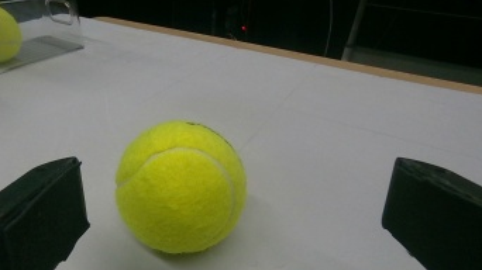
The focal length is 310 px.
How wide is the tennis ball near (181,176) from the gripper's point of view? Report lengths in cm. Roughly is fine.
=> 6
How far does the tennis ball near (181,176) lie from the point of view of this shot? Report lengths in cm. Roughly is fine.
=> 13
